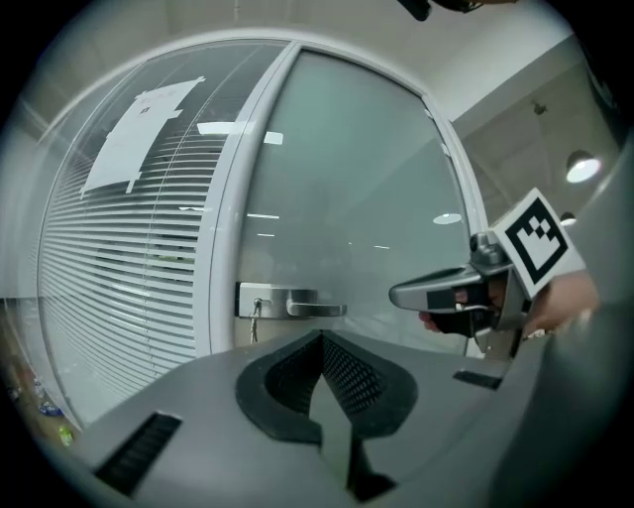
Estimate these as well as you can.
Depth to the surface at (x=199, y=220), please. Measure in metres. Answer in JSON. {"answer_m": 0.229}
Which is at a greater distance from the camera, the surface at (x=369, y=327) or the surface at (x=348, y=130)? Answer in JSON. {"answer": "surface at (x=348, y=130)"}
Which is farther from the spot the photo was taken from, the surface at (x=369, y=225) or the surface at (x=388, y=157)? Answer in JSON. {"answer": "surface at (x=388, y=157)"}
Distance from the surface at (x=302, y=228) to the surface at (x=388, y=157)? Measure in metres. Answer in JSON. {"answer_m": 0.395}
How far is it from the surface at (x=348, y=130) over to the surface at (x=199, y=220)? Measure in metres. Answer in JSON. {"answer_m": 0.488}
